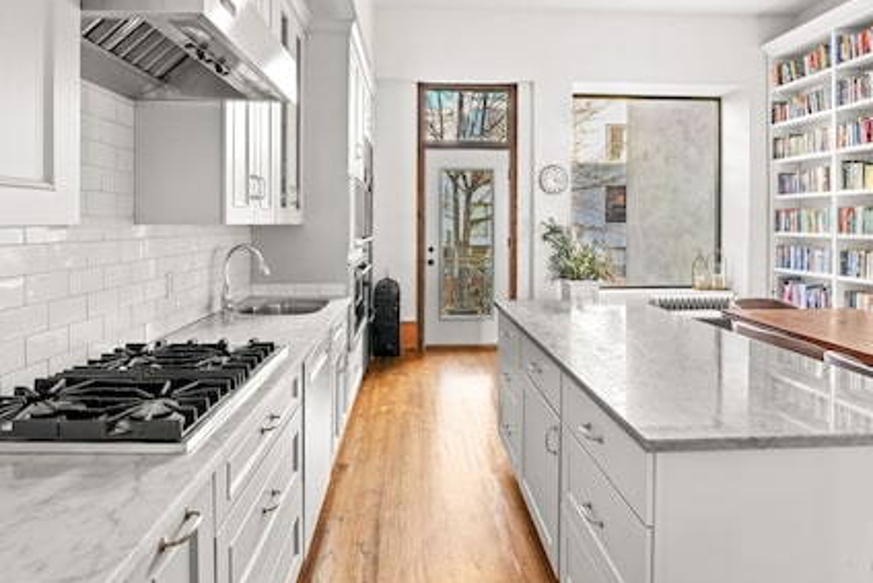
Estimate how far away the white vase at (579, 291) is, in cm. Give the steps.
Edges: (559, 290), (599, 291)
Physical size ≈ 23.3 cm
Apparent size = √((599 - 559)² + (291 - 290)²) = 40 px
Focal length ≈ 650 px
Depth = focal length · physical size / apparent size = 650 · 23.3 / 40 = 378.6 cm
